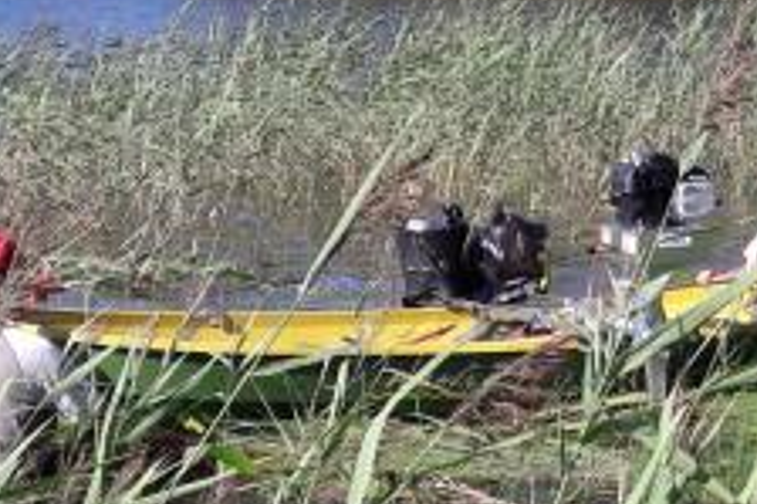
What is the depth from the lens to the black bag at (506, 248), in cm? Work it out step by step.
Edge pixels: (504, 205), (503, 303)
Real span parallel to the image plane ≈ 35.2 cm
Span in the image = √((504 − 503)² + (303 − 205)²) = 98 px
Focal length ≈ 2470 px
Distance = focal length × real span ÷ span in the image = 2470 × 35.2 ÷ 98 = 887.2 cm
